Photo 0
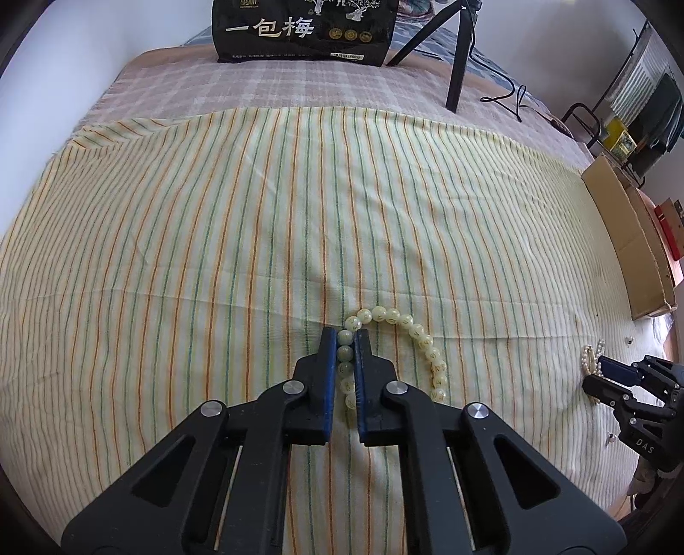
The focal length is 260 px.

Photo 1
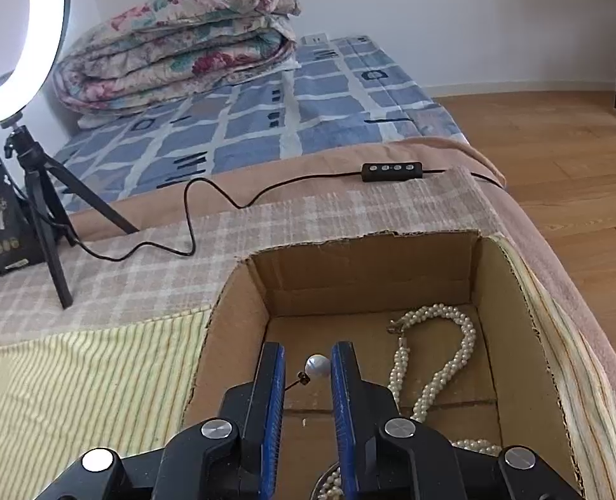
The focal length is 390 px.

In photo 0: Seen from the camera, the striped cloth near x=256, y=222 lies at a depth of 13.8 cm.
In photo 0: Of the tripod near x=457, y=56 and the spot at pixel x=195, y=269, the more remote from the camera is the tripod near x=457, y=56.
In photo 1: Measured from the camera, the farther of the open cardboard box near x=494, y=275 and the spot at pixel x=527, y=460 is the open cardboard box near x=494, y=275.
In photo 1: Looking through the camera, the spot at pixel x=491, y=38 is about 132.1 cm away.
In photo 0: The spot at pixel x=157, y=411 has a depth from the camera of 8.7 cm.
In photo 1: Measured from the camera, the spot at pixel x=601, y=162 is 93.9 cm away.
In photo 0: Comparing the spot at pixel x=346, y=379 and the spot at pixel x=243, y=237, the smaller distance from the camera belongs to the spot at pixel x=346, y=379.
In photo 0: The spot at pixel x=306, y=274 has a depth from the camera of 13.1 cm.
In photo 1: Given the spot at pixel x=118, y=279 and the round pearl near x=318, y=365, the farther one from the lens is the spot at pixel x=118, y=279.
